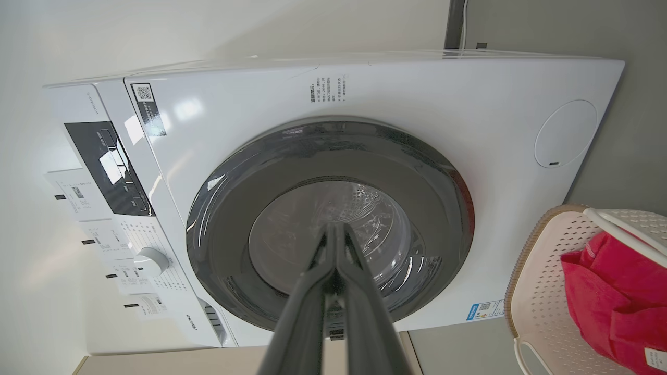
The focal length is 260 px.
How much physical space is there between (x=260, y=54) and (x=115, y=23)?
34.3 cm

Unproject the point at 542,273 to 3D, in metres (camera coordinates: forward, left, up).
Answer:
(0.384, -0.321, -0.130)

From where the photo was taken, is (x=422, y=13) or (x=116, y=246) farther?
(x=116, y=246)

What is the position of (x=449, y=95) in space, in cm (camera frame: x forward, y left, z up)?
(31.1, -14.2, 11.6)

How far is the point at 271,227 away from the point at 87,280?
102.6cm

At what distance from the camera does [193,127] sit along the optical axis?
319 millimetres

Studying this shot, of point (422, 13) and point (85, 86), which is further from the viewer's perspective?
point (422, 13)

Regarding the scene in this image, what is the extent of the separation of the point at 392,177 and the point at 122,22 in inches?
28.49

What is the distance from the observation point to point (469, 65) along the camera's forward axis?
0.968ft

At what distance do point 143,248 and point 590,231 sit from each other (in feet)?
2.22

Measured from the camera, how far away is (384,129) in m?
0.30

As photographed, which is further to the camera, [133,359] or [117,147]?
[133,359]

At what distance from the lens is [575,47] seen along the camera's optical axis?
36.2 cm

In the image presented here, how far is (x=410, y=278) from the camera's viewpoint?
0.47 m

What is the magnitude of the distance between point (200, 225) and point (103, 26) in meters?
0.60

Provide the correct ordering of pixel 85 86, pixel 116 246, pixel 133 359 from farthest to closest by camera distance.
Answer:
pixel 133 359 > pixel 116 246 > pixel 85 86

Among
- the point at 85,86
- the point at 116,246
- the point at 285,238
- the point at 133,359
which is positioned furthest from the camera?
the point at 133,359

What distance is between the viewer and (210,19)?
57.0cm

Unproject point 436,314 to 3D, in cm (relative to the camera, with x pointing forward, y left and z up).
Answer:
(54.3, -21.9, -27.1)

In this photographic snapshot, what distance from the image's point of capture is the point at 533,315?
16.13 inches

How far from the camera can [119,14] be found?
554 millimetres

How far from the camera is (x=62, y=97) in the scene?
0.29 m

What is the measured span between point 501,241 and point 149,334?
1.41 m
